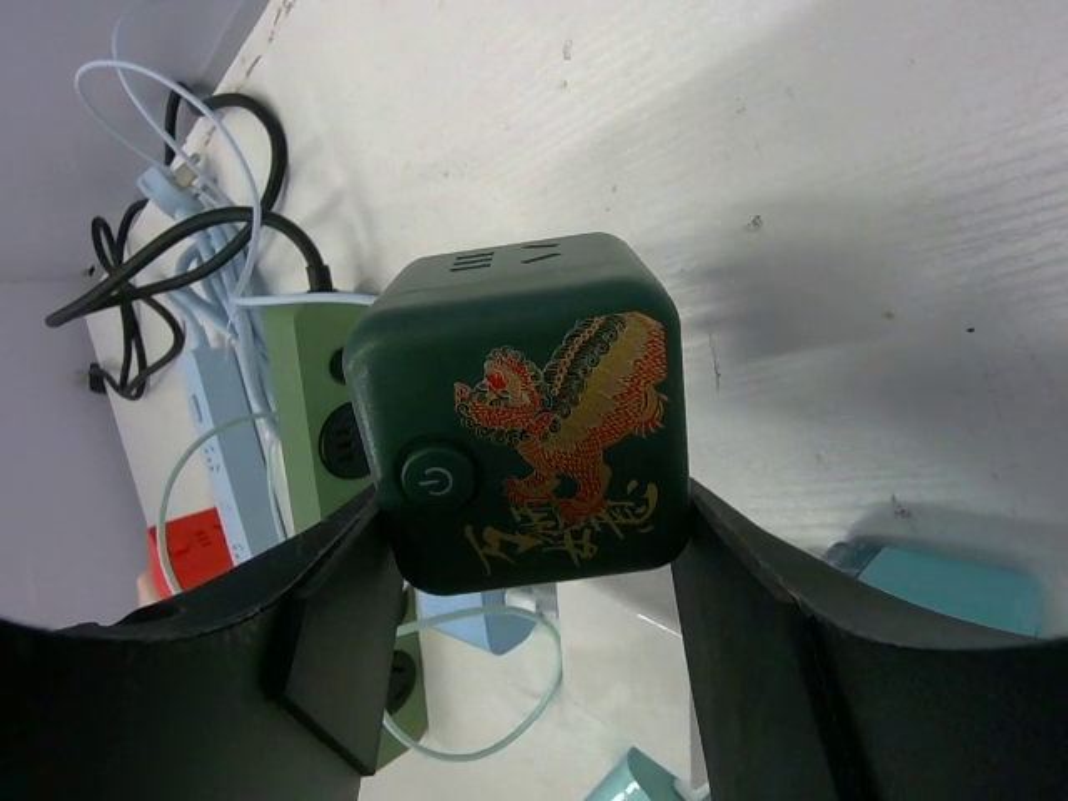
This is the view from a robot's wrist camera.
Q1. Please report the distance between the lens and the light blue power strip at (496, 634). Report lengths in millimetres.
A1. 256

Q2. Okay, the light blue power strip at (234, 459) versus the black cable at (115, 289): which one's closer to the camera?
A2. black cable

